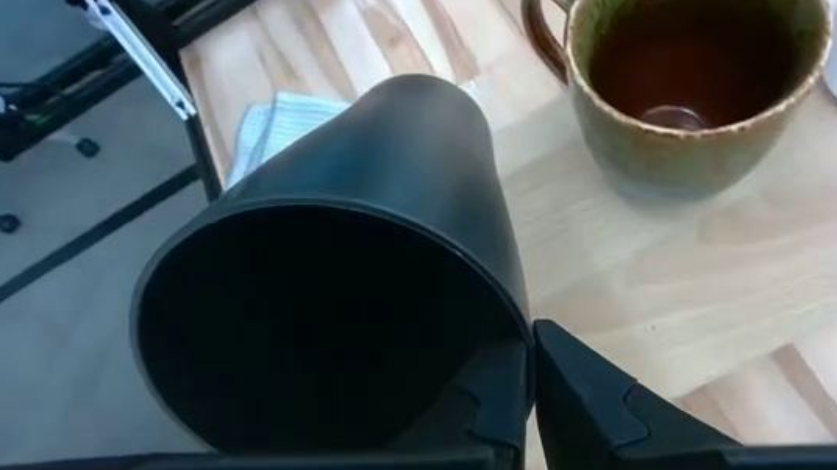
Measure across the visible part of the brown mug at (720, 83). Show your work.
True size ≈ 9.1 cm
Edge pixels: (567, 83), (814, 83)
Size in the image = 814 − 567 = 247 px
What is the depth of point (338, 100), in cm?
57.0
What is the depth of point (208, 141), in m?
0.601
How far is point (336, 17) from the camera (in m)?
0.607
